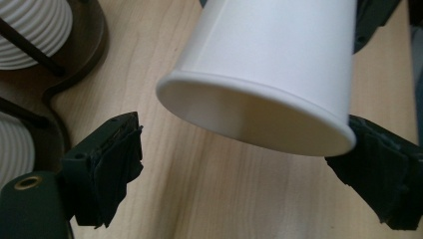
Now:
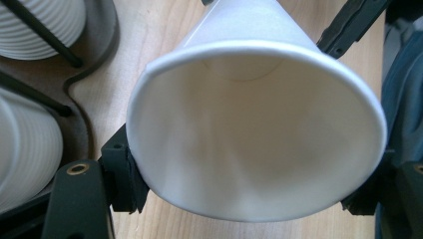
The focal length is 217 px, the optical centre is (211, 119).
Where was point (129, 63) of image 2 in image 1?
[117, 72]
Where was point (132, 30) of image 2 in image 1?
[122, 38]
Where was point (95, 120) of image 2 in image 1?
[76, 133]
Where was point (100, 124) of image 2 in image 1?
[81, 138]
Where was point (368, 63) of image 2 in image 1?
[393, 64]
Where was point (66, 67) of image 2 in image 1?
[47, 76]
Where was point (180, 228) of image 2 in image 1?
out of view
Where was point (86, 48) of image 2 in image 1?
[70, 56]
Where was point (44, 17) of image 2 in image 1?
[15, 19]
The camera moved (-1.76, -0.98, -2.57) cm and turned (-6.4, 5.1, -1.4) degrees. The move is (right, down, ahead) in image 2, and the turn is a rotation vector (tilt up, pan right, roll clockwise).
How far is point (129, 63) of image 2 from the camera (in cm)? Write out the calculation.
In image 1: (117, 72)
Lens distortion: small
With the camera's turn undone = (117, 72) rotated by (6.4, -5.1, 1.4) degrees = (91, 40)
Parallax in x = 91 - 129 = -38 px
Pixels from centre = 91 - 211 = -120 px
Depth = (focal length * move right - pixels from centre * move ahead) / parallax = (217 * (-1.76) - (-120) * (-2.57)) / (-38) = (-381.92 - 308.4) / (-38) = -690.32 / (-38) = 18.2 cm
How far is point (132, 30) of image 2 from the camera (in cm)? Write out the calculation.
In image 1: (122, 38)
Lens distortion: small
With the camera's turn undone = (122, 38) rotated by (6.4, -5.1, 1.4) degrees = (96, 2)
Parallax in x = 96 - 132 = -36 px
Pixels from centre = 96 - 211 = -115 px
Depth = (focal length * move right - pixels from centre * move ahead) / parallax = (217 * (-1.76) - (-115) * (-2.57)) / (-36) = (-381.92 - 295.55) / (-36) = -677.47 / (-36) = 18.8 cm
